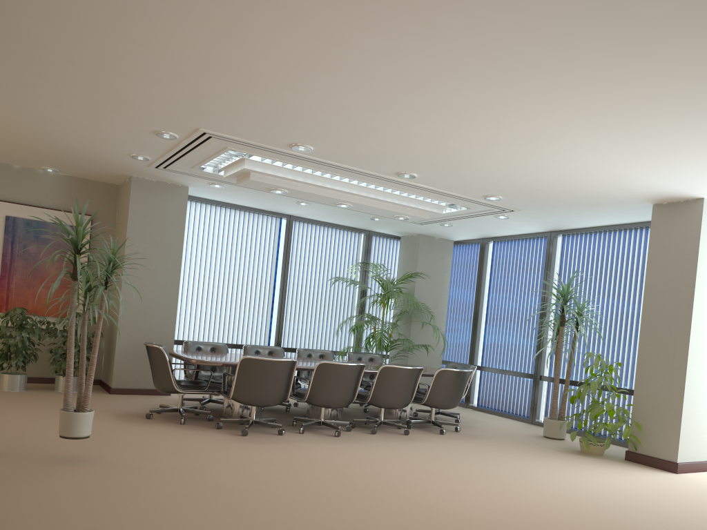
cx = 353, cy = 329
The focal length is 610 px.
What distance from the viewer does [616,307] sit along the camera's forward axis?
8624 mm

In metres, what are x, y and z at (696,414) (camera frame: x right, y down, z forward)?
(3.86, 0.95, 6.84)

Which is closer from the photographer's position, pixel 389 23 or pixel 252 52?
pixel 389 23

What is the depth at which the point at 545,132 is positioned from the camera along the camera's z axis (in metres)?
5.09

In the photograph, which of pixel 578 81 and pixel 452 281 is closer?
pixel 578 81

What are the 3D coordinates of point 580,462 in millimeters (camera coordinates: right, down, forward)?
(2525, 1481, 6778)

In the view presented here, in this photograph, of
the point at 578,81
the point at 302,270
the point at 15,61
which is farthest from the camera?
the point at 302,270

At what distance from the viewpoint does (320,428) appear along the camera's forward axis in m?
7.31

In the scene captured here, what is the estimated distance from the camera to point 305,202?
9.08 metres

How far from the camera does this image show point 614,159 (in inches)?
222

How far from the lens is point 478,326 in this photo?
10.8 metres

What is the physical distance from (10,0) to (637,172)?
540 cm

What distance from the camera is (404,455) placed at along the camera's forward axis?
6.23m

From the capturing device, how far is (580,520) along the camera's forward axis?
451 centimetres

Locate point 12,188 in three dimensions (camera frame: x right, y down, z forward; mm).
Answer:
(-4756, -1975, 8481)

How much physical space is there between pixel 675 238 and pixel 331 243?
5733 mm

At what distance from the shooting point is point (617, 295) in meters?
8.62

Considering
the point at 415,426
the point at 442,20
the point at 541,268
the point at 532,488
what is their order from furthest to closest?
the point at 541,268
the point at 415,426
the point at 532,488
the point at 442,20

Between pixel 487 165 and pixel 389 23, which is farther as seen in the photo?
pixel 487 165

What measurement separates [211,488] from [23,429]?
2456mm

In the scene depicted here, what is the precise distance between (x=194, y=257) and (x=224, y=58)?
18.8 ft

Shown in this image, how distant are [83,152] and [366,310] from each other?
18.5 ft

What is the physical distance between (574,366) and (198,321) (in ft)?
18.9
